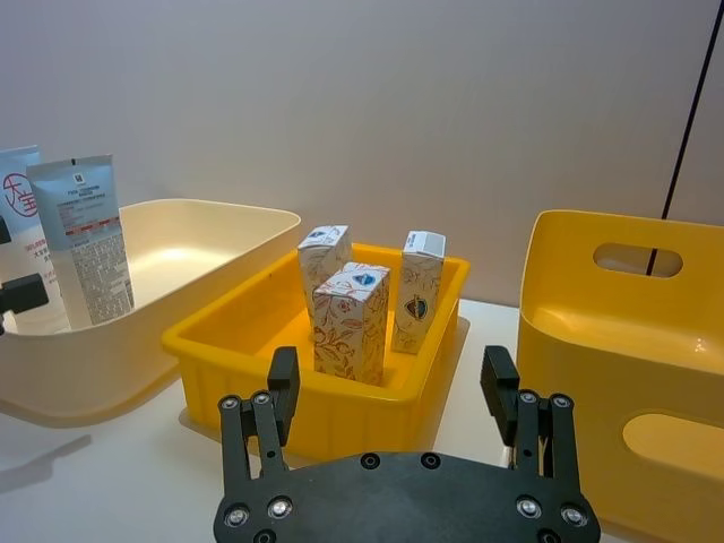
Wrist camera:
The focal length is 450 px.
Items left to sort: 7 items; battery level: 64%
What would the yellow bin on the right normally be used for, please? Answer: It is normally used for storing or carrying small items.
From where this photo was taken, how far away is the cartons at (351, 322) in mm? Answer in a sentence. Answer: Along the camera's viewing axis, the cartons at (351, 322) is 294 millimeters out.
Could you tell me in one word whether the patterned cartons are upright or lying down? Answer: Upright
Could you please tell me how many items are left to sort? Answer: There are 7 items left to sort.
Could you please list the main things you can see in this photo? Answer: There are three bins, three patterned cartons, two squeeze tubes and a black gripper on or above a white surface.
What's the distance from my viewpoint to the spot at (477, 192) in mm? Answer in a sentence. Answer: The estimated depth of the spot at (477, 192) from the camera is 485 millimeters.
